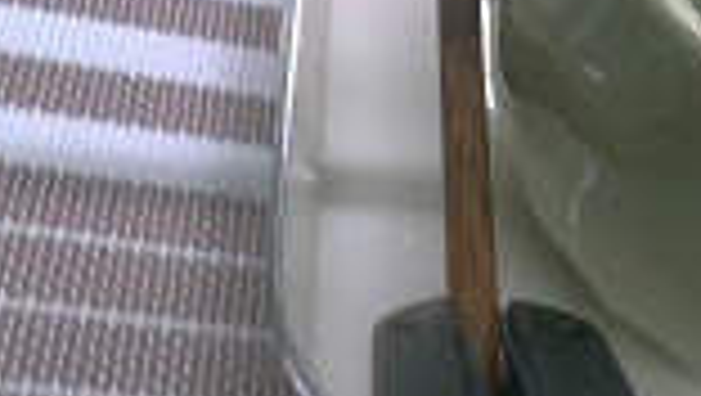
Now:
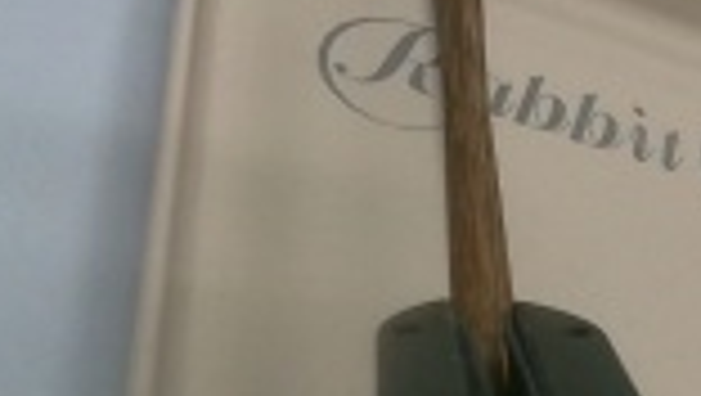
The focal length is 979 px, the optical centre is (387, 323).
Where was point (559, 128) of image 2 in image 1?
out of view
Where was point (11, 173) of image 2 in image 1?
out of view
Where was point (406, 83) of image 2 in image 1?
out of view
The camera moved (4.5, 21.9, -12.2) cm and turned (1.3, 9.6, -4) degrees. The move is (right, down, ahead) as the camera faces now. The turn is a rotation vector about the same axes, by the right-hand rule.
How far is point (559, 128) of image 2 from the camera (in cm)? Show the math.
Match in image 1: out of view, so can't triangulate
Estimated depth ≈ 20.4 cm
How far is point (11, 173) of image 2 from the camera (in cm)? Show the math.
Match in image 1: out of view, so can't triangulate
Estimated depth ≈ 14.5 cm
